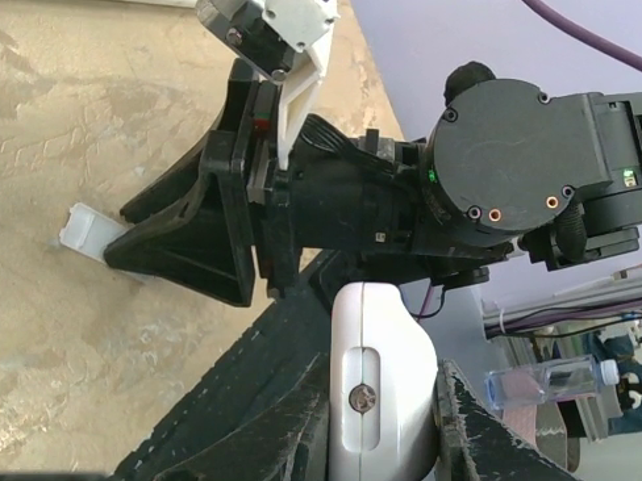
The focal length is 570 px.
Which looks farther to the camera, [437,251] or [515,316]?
[515,316]

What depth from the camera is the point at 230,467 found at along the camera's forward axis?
3.09 inches

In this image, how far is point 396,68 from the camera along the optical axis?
0.77 meters

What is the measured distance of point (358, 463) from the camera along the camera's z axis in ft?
0.35

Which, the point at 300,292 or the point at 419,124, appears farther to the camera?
the point at 419,124

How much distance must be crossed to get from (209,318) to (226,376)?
40mm

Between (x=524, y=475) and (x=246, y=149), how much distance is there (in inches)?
7.51

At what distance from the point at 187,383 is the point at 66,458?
0.08 m

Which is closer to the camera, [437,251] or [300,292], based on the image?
[437,251]

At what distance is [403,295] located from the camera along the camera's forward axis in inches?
24.07

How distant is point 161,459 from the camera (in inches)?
12.74

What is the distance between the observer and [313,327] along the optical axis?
476 millimetres

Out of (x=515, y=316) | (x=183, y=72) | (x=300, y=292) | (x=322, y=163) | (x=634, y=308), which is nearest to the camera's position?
(x=322, y=163)

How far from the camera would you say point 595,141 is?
195mm

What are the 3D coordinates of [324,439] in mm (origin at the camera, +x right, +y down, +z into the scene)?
(1, 37, 104)

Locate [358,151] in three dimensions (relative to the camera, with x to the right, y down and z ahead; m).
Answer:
(0.018, -0.040, 0.262)

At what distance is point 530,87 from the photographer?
0.643ft

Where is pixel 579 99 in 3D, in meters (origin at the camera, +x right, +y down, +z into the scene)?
(0.094, -0.052, 0.195)

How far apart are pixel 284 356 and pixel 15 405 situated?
0.651 feet

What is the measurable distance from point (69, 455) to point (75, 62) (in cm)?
21.0

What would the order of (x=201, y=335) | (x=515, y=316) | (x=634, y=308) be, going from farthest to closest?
(x=515, y=316)
(x=634, y=308)
(x=201, y=335)

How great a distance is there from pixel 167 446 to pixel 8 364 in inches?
3.85

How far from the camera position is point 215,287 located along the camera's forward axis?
0.31 metres
